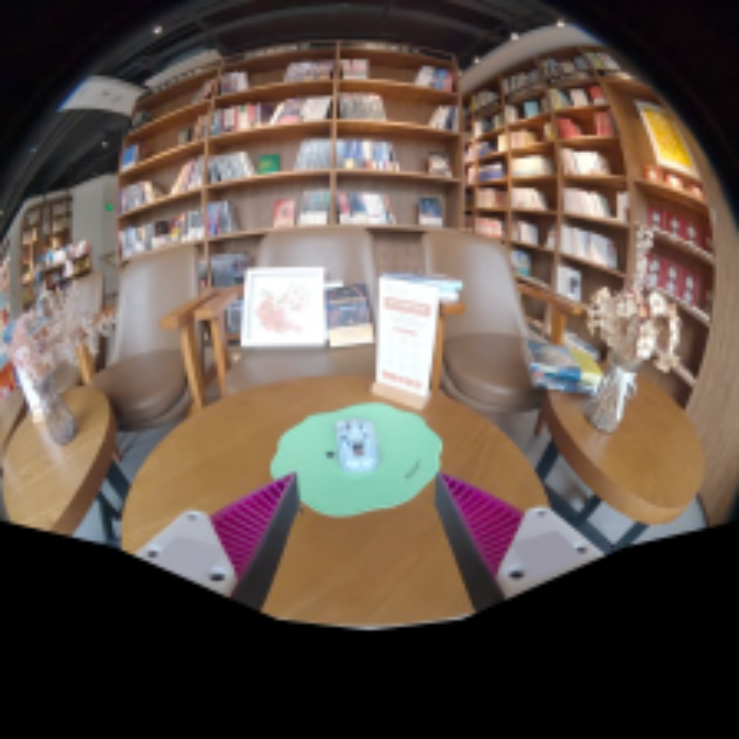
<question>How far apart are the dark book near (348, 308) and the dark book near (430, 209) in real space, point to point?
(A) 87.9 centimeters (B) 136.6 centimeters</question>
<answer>(B) 136.6 centimeters</answer>
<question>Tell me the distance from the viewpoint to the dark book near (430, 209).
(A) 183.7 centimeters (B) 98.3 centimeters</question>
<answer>(A) 183.7 centimeters</answer>
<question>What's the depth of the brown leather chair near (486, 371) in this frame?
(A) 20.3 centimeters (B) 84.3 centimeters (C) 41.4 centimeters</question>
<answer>(B) 84.3 centimeters</answer>
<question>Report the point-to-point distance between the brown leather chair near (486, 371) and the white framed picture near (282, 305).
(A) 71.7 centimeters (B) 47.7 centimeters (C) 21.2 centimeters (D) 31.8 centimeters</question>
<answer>(A) 71.7 centimeters</answer>
